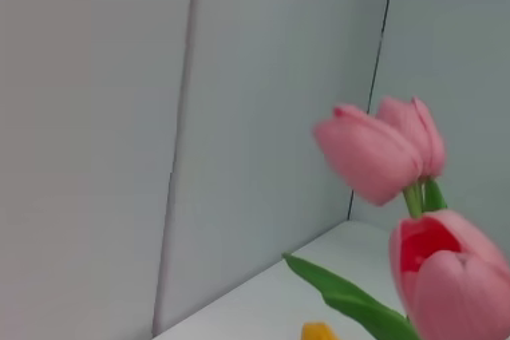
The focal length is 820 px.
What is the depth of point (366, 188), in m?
0.339
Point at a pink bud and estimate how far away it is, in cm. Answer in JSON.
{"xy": [459, 288], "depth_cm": 21.6}
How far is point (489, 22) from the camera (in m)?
1.002
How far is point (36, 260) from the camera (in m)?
0.577
